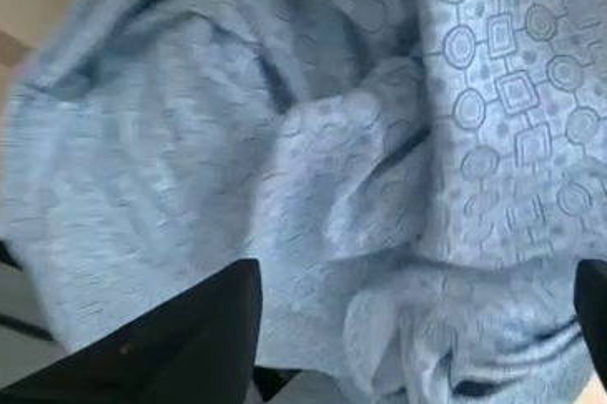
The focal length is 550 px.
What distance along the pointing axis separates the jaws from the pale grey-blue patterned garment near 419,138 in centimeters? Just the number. 5.3
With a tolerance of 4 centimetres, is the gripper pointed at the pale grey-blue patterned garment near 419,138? yes
